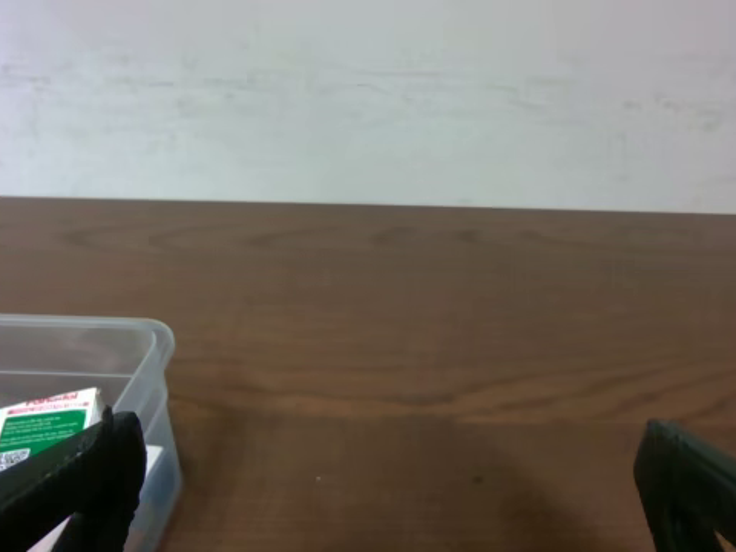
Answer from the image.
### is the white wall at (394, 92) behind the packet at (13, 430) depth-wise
yes

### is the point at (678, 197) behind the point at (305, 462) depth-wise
yes

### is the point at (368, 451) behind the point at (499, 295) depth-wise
no

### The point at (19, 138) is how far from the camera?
Around 596 mm.

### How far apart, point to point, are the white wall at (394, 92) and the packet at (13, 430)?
That's roughly 459 mm.

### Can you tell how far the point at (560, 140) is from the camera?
Depth: 567 mm.

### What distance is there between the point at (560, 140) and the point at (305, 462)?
463 mm or so.

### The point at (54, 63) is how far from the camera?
It's 549 mm away.

